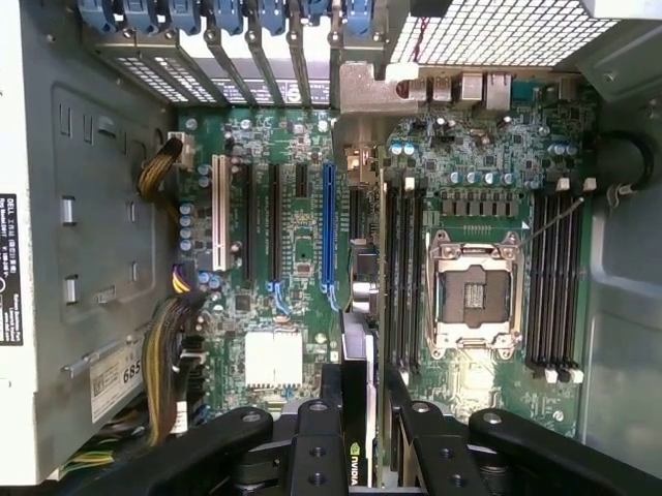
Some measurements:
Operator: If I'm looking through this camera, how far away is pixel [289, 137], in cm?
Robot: 30.9 cm.
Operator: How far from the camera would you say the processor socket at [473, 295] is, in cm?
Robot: 31.9 cm.
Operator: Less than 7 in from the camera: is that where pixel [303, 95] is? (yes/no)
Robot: No.
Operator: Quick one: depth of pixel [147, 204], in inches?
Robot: 11.0 in.
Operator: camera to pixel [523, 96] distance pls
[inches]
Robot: 11.9 in.
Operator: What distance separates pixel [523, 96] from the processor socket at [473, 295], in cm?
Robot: 15.5 cm.
